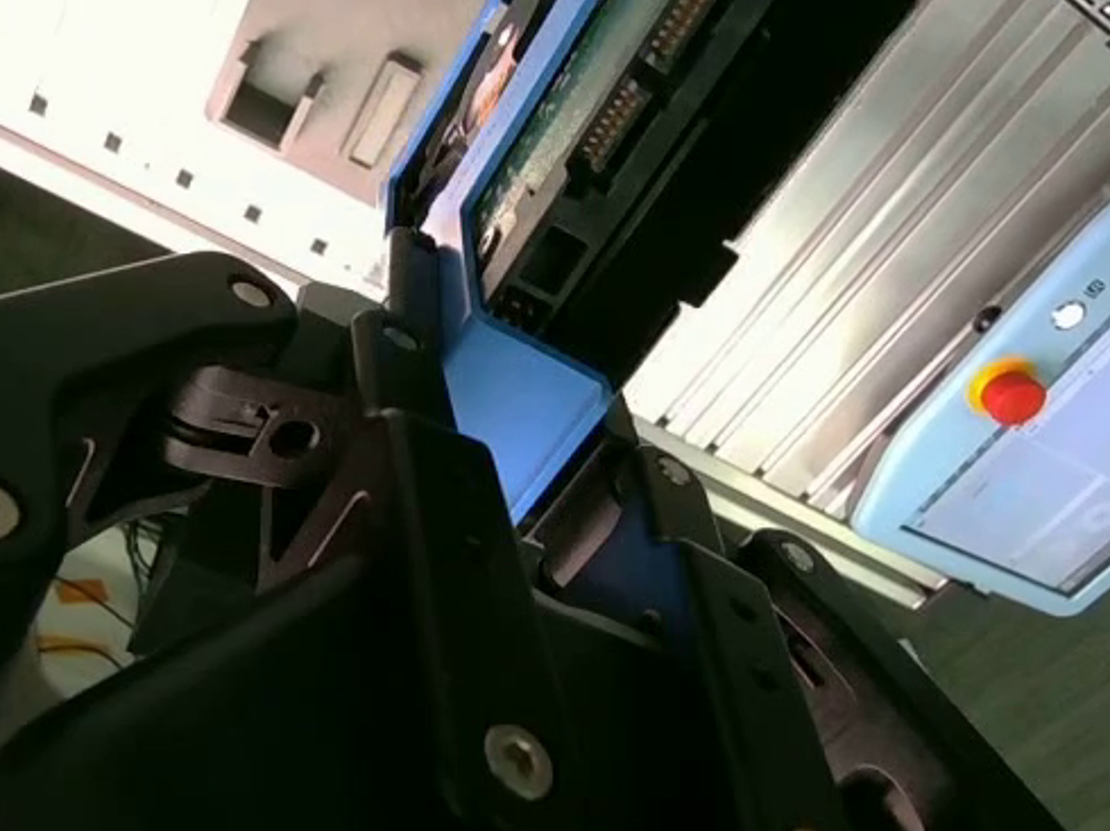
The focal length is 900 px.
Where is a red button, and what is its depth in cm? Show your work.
Pixel: (1011, 397)
Opposite edges: (992, 417), (1032, 377)
Size in the image = sqrt((1032 - 992)^2 + (417 - 377)^2) = 57 px
True size ≈ 2.9 cm
Depth = focal length * true size / size in the image = 900 * 2.9 / 57 = 45.8 cm
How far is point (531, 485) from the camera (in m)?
0.145
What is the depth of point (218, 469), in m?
0.114
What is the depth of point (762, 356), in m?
0.535
